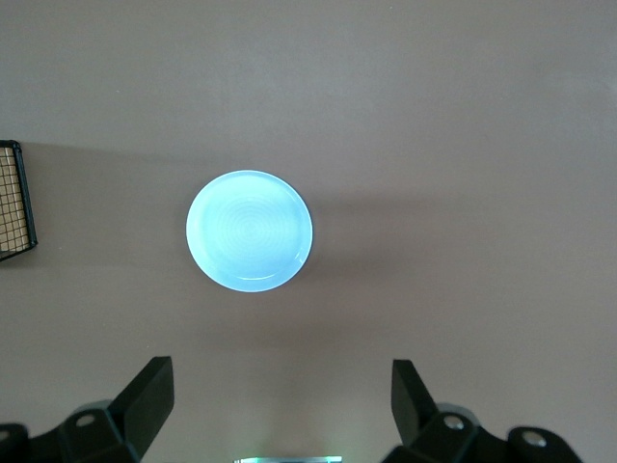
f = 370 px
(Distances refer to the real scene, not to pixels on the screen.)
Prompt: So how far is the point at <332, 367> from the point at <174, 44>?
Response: It comes to 54.3 centimeters.

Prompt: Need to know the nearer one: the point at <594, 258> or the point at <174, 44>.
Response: I'd say the point at <174, 44>.

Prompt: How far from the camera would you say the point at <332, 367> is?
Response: Approximately 62.1 centimeters.

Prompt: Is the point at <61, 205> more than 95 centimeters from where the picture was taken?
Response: No

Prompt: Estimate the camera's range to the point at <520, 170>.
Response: Close to 55.4 centimeters.

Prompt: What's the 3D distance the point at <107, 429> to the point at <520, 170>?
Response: Somewhere around 60.1 centimeters.

